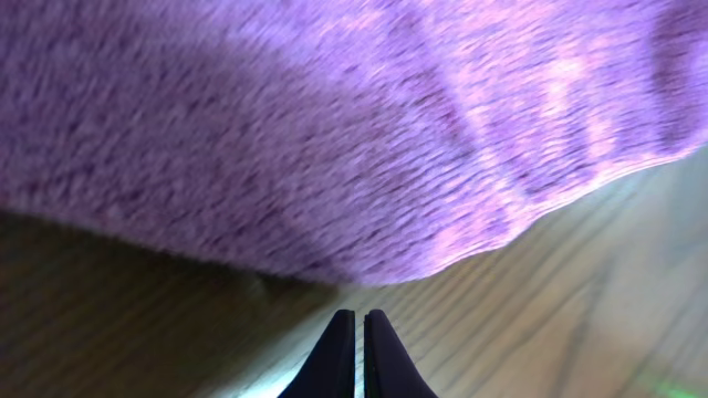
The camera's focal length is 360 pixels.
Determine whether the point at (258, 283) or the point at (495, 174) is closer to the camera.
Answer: The point at (258, 283).
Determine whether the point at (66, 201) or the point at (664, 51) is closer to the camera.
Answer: The point at (66, 201).
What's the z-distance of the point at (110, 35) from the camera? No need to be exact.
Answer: About 8 centimetres.
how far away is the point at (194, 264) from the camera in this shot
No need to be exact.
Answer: About 9 centimetres.
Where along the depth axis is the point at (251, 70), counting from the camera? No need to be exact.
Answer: About 9 centimetres.
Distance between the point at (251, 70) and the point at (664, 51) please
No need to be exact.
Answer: About 19 centimetres.
